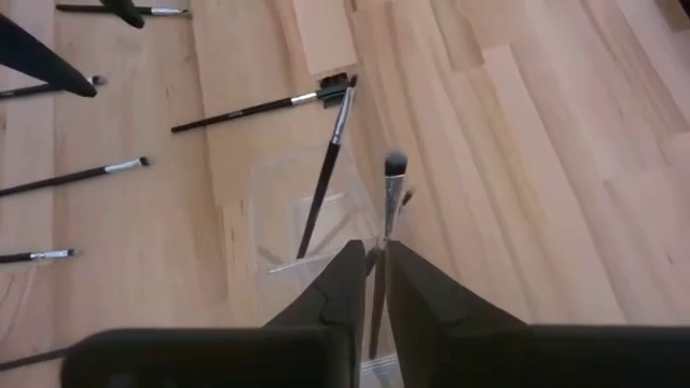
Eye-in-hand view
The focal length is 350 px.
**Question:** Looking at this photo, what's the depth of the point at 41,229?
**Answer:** 11.2 in.

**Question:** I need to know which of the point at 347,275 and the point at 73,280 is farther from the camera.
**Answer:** The point at 73,280.

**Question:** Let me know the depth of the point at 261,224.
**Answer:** 10.4 in.

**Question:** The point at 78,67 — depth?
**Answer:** 12.6 in.

